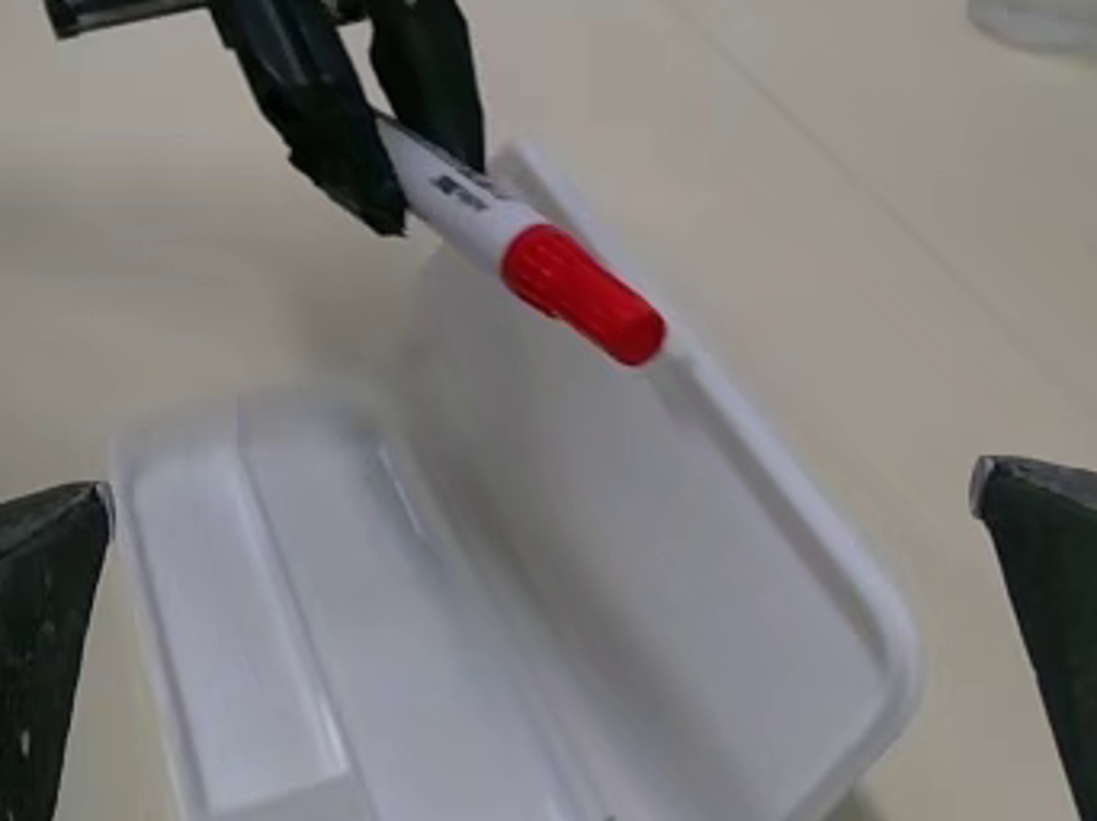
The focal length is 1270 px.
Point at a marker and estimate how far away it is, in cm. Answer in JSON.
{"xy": [495, 232], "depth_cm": 23.9}
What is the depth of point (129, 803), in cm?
29.6
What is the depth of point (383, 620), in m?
0.336
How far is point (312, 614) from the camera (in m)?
0.338
